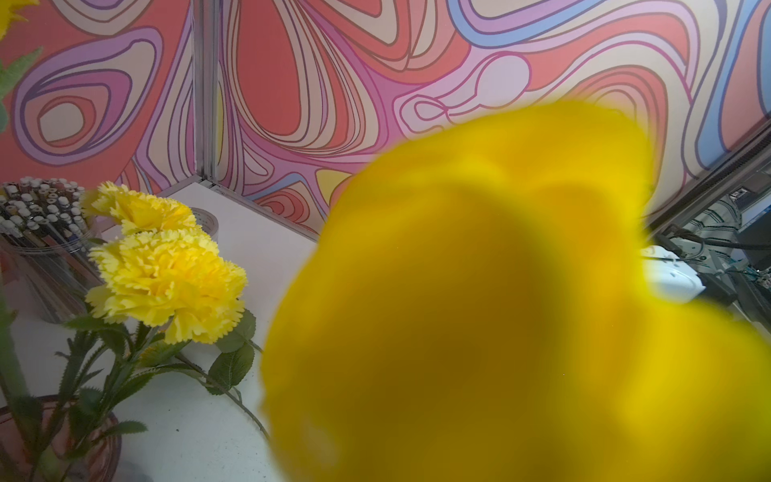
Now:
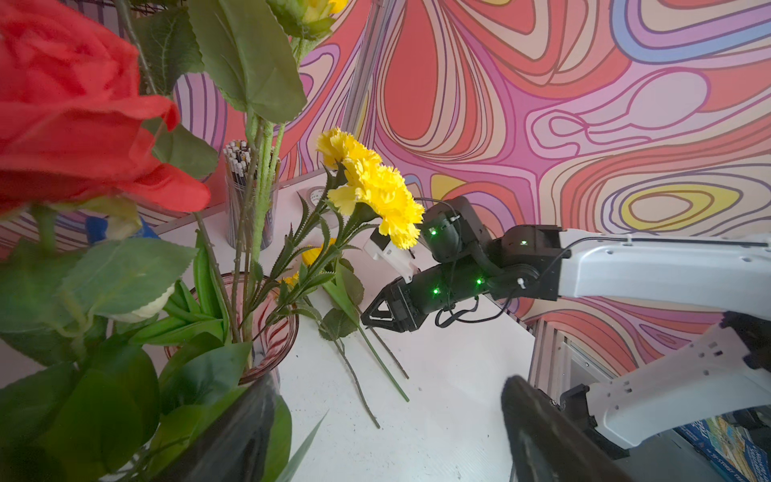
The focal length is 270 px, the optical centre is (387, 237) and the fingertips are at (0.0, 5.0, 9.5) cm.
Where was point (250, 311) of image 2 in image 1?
[40, 451]
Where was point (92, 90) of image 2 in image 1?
out of view
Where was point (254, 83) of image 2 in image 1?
out of view
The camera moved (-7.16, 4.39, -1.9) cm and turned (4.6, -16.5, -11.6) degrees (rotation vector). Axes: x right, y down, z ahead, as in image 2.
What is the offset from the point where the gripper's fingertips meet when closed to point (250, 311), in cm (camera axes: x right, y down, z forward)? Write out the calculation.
Match in image 1: (40, 451)
Lens distortion: small
Corrected for the turn = (40, 451) rotated by (-4.6, 16.5, 11.6) degrees = (157, 371)
Disparity in x = 157 - 250 = -93 px
Pixels from centre = 157 - 387 = -230 px
Depth = (focal length * move right - pixels from centre * move ahead) / disparity = (270 * (-7.16) - (-230) * (-1.9)) / (-93) = (-1933.2 - 437) / (-93) = -2370.2 / (-93) = 25.5 cm
Right of the camera ≈ -13.0 cm
Down from the camera ≈ 6.6 cm
Offset = (right, down, depth) - fingertips = (-13.0, 6.6, 25.5) - (0.0, 5.0, 9.5) = (-13.0, 1.6, 16.0) cm
Between the fingers? no
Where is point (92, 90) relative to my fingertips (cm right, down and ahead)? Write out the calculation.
Match in image 1: out of view, so can't triangulate
Depth by eye ≈ 7.7 cm
Right of the camera ≈ -8.4 cm
Down from the camera ≈ -3.9 cm
Offset = (right, down, depth) - fingertips = (-8.4, -3.9, 7.7) - (0.0, 5.0, 9.5) = (-8.4, -8.9, -1.8) cm
Between the fingers? no
